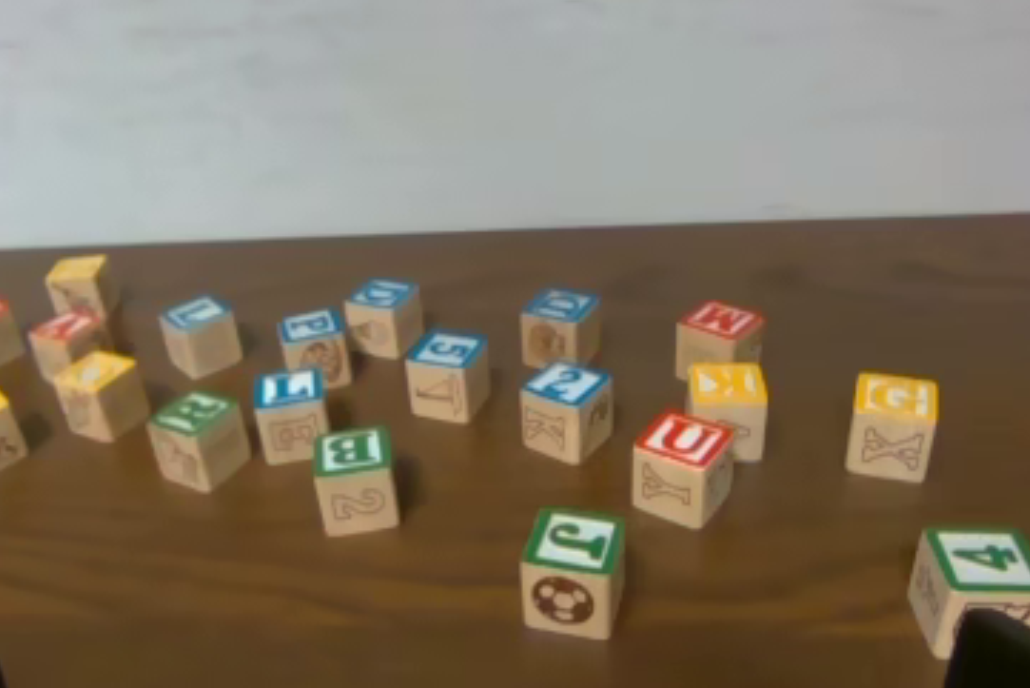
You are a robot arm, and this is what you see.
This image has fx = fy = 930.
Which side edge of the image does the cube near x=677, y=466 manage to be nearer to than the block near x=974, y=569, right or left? Left.
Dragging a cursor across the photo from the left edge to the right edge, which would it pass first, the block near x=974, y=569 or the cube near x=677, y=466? The cube.
